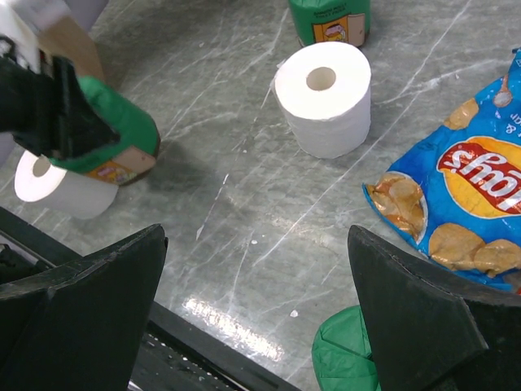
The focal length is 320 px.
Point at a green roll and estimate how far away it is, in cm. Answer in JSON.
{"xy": [322, 20], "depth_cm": 42.5}
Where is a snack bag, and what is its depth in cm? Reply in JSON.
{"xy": [449, 195], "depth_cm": 35.9}
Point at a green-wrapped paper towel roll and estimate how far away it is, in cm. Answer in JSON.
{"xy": [120, 163], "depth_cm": 41.6}
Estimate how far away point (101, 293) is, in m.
0.093
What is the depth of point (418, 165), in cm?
37.8
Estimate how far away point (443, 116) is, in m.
0.421
